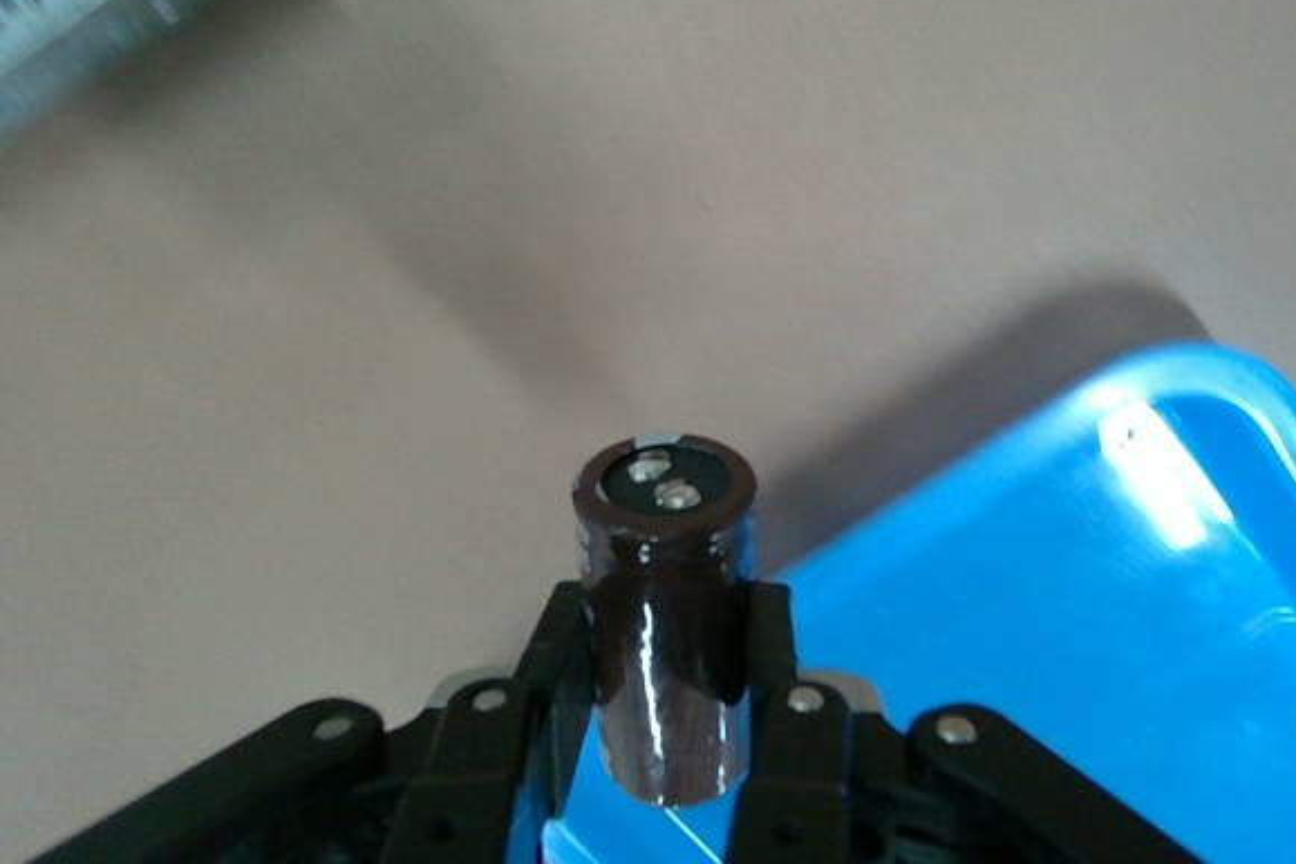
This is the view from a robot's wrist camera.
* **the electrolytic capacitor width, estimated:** 2.6 cm
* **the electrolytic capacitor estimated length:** 6.5 cm
